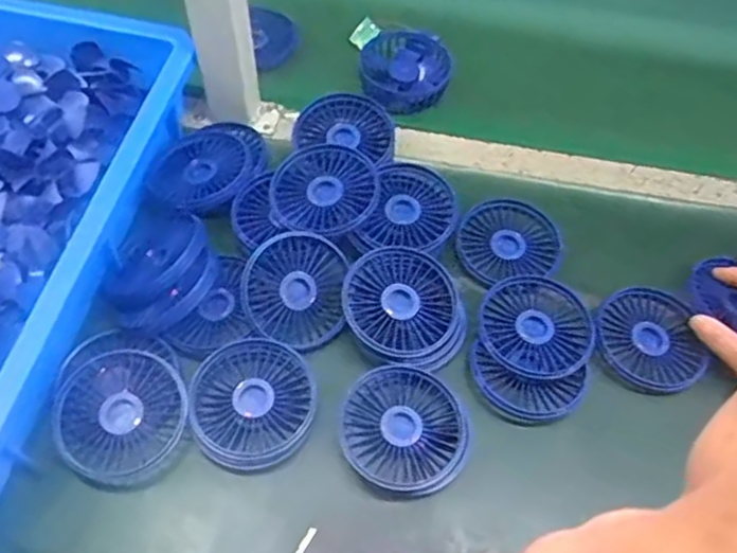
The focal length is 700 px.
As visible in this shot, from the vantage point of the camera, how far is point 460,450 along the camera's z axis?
0.498 meters

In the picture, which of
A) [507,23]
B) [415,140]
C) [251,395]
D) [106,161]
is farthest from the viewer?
[507,23]

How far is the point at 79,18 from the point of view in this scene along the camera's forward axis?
1.929 ft

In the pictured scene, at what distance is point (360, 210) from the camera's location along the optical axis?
22.11 inches

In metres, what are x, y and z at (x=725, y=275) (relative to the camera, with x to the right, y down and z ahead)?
(0.290, 0.000, 0.567)

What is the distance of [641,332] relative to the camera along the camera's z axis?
1.820ft

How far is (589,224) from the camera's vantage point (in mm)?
637

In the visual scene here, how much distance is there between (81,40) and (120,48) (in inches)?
1.35

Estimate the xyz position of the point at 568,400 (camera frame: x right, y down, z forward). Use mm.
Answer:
(148, 92, 520)

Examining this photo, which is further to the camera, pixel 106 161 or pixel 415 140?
pixel 415 140

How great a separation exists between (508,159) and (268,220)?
23.6 cm

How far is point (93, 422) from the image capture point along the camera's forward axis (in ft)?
1.583

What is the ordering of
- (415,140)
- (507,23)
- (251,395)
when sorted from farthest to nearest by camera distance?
(507,23) → (415,140) → (251,395)

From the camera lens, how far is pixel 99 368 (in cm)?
49.0

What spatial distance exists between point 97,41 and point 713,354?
21.96 inches

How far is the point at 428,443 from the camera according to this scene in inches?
19.59

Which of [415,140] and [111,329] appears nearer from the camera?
[111,329]

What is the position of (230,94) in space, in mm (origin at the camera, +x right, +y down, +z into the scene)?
(-119, -156, 602)

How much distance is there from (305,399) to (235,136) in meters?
0.246

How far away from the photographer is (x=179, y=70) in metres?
0.582

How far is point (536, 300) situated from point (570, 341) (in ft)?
0.144

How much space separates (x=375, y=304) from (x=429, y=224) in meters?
0.091

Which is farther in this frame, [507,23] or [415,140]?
[507,23]
